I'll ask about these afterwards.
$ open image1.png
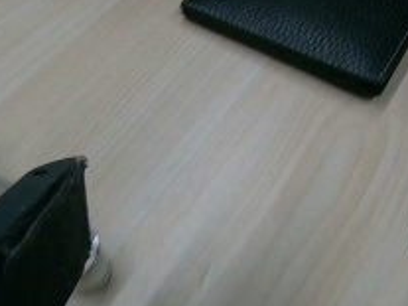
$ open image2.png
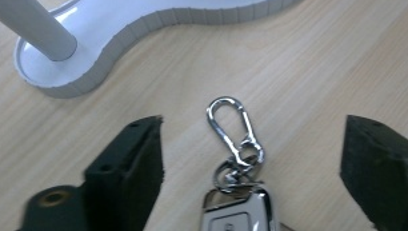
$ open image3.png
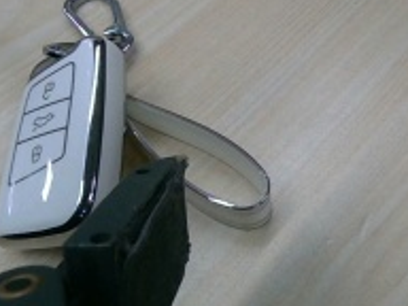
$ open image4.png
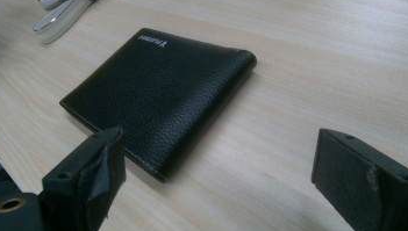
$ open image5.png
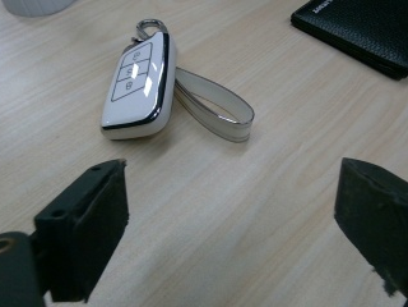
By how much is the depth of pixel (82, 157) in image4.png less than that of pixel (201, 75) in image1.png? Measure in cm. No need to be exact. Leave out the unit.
12
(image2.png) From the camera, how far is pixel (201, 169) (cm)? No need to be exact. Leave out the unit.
16
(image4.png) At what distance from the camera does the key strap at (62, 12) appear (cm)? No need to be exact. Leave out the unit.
27
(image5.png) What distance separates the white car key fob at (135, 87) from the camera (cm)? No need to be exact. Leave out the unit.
15
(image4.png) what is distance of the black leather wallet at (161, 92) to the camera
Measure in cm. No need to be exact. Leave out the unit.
17
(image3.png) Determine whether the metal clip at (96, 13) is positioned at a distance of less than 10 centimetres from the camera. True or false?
False.
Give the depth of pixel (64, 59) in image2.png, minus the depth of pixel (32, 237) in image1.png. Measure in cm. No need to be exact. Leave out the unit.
11
